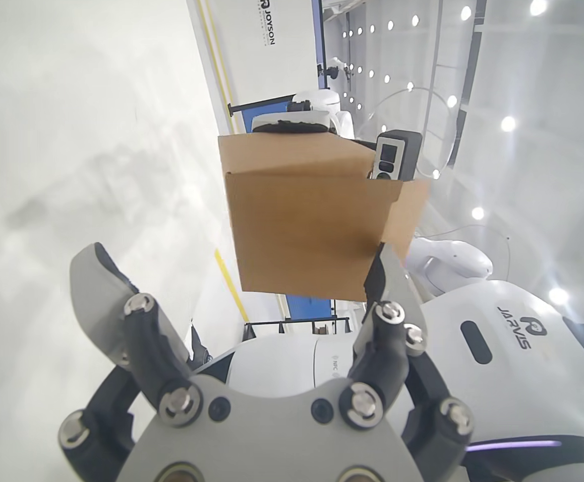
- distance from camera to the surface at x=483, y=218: 4679 mm
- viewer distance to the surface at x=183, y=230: 390 mm
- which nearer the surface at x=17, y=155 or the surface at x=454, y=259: The surface at x=17, y=155
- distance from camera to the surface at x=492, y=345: 348 mm
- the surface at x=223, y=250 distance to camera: 2153 mm
